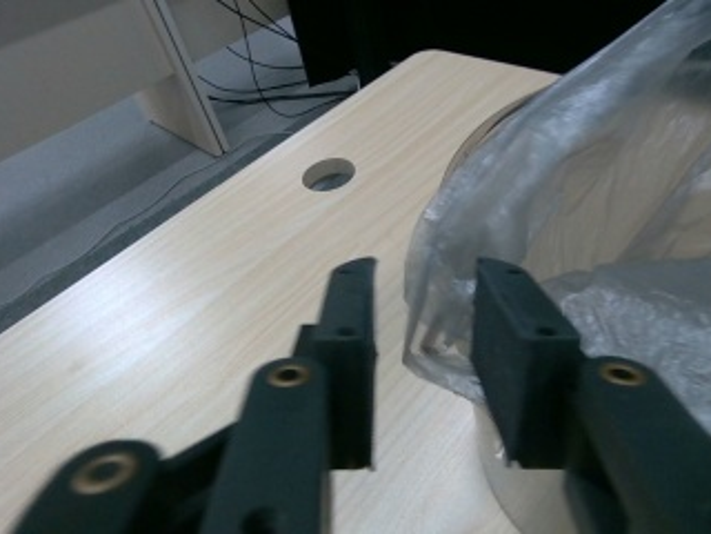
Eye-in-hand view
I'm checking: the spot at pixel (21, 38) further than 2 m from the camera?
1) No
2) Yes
1)
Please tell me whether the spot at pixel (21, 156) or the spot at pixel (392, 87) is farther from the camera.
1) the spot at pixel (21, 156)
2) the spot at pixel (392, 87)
1)
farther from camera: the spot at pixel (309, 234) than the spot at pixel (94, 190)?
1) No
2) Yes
1)
